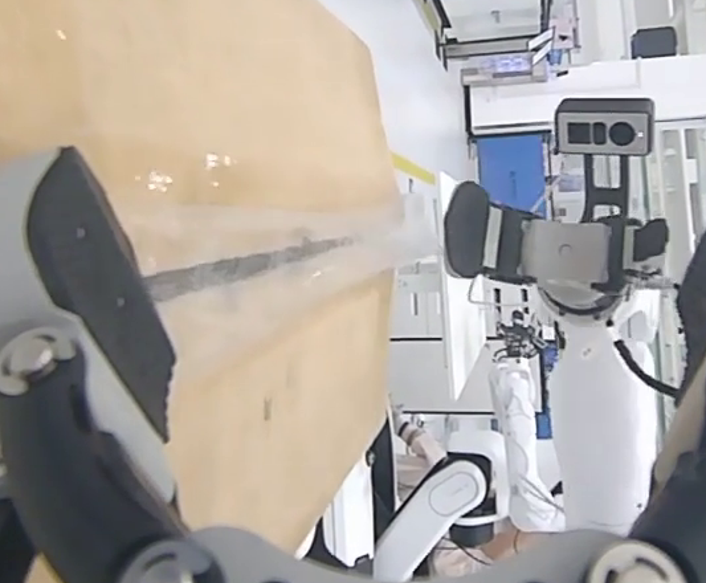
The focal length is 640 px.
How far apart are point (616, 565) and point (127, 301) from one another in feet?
0.259

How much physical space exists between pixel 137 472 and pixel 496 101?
6.277 m

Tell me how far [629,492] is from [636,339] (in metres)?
0.125

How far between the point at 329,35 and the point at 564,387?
1.119ft

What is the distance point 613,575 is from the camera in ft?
0.217

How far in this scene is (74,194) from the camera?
4.13 inches

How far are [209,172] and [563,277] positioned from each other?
0.284 meters

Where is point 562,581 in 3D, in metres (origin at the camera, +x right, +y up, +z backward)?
(0.021, -0.029, -0.068)

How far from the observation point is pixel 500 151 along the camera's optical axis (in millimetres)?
6478

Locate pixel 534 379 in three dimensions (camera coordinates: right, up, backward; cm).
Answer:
(53.9, -25.8, -191.6)

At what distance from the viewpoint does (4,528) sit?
88mm

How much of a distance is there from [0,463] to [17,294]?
21 millimetres

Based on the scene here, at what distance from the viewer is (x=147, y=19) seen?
6.33 inches

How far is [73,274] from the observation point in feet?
0.312

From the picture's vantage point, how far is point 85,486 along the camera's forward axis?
0.254 feet

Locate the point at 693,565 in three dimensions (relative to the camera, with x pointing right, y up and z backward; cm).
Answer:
(3.5, -2.9, -6.8)

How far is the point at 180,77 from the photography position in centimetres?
17.5

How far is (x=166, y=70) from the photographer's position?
169 mm
